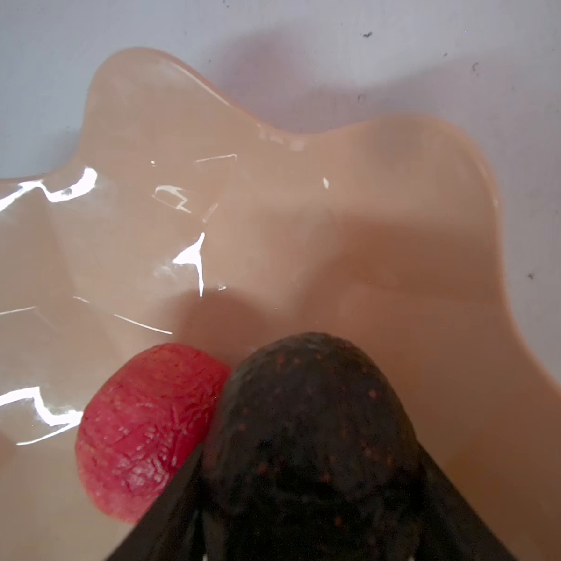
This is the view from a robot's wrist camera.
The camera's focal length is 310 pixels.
which direction does the peach-pink fruit bowl at [308, 219] need to be dragged to reach the red-pink fruit at [142, 433], right or left? Format: JSON
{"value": "left"}

With the peach-pink fruit bowl at [308, 219] as the fixed target, is the red-pink fruit at [142, 433] moved down or up in the image? Format: JSON
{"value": "up"}

